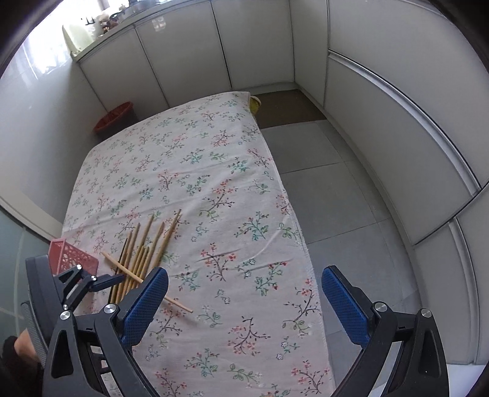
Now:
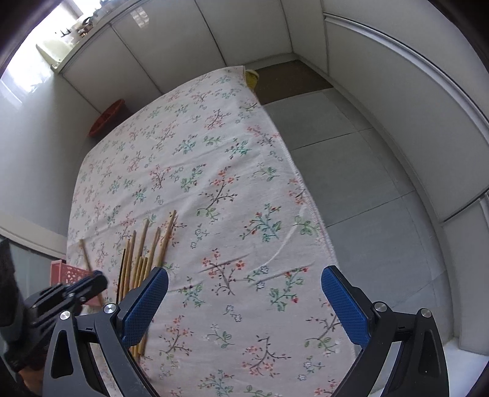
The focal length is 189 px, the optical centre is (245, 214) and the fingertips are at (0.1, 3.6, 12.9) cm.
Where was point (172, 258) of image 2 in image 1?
[173, 248]
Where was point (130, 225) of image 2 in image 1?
[134, 218]
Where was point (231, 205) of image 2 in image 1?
[229, 210]
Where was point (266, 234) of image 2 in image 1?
[255, 234]
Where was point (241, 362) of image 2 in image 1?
[226, 341]
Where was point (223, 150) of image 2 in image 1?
[226, 165]
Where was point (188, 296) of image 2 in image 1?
[184, 281]
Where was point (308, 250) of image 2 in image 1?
[288, 249]
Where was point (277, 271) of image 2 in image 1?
[262, 263]
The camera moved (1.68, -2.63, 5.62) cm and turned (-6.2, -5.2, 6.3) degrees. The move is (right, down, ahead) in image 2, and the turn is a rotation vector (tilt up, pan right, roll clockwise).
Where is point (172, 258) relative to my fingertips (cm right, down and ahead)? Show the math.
Match in image 1: (173, 248)
Lens distortion: small
With the camera's turn undone = (173, 248) rotated by (6.2, 5.2, -6.3) degrees = (196, 233)
Shift in y = 233 - 258 = -25 px
Pixels from centre = 233 - 214 = 19 px
Depth = (focal length · move down - pixels from centre · move ahead) / shift = (189 · (-2.63) - 19 · 5.62) / (-25) = (-497.07 - 106.78) / (-25) = -603.85 / (-25) = 24.2 cm
Right of the camera ≈ -10.1 cm
Down from the camera ≈ 5.9 cm
Offset = (right, down, depth) - fingertips = (-10.1, 5.9, 24.2) - (0.1, 3.6, 12.9) = (-10.2, 2.3, 11.3) cm
Would closing now pinch that exact spot? no
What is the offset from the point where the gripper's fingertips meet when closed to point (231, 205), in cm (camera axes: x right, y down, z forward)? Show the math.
Match in image 1: (229, 210)
Lens distortion: too large to triangulate
Estimated depth ≈ 24.4 cm
Right of the camera = (x - centre x) · depth / focal length = (231 - 245) · 24.4 / 189 = -1.8 cm
Down from the camera = (y - centre y) · depth / focal length = (205 - 214) · 24.4 / 189 = -1.2 cm
Offset = (right, down, depth) - fingertips = (-1.8, -1.2, 24.4) - (0.1, 3.6, 12.9) = (-1.9, -4.8, 11.5) cm
Would closing now pinch that exact spot? no
